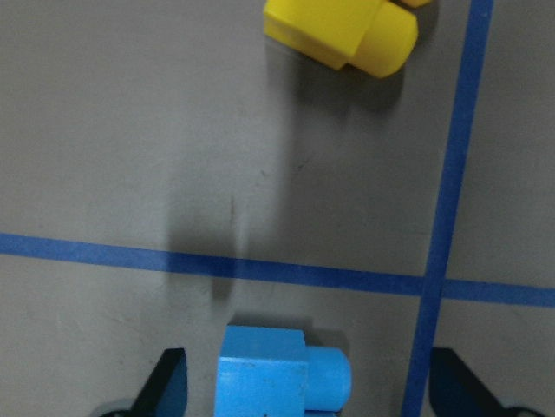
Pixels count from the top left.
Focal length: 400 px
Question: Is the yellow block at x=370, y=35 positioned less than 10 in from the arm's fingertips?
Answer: yes

